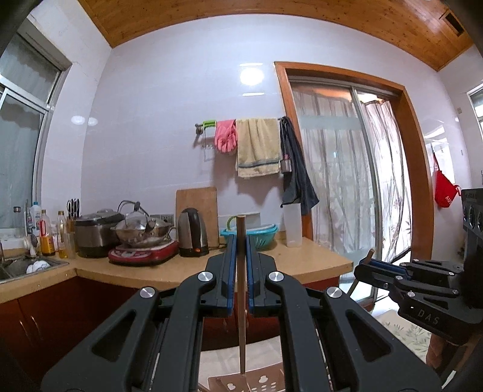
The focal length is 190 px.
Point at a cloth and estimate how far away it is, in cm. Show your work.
Pixel: (259, 135)
Endpoints: (237, 148), (280, 147)
Size in pixels = √((280 − 237)² + (148 − 147)²) = 43 px
Real size ≈ 24.8 cm
Distance = focal length × real size / size in pixels = 190 × 24.8 / 43 = 109.6 cm
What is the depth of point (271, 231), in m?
0.831
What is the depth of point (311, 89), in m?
1.403
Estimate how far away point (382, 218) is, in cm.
121.6
